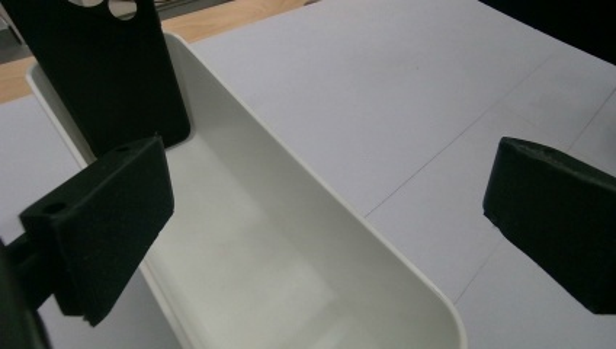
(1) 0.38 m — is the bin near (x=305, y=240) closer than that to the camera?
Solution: Yes
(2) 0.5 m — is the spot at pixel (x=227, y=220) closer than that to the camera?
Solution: Yes
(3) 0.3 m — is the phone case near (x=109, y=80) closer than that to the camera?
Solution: Yes
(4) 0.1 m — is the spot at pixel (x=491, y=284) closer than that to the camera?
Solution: No
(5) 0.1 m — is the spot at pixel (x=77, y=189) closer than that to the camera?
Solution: Yes
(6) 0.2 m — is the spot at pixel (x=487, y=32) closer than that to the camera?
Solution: No
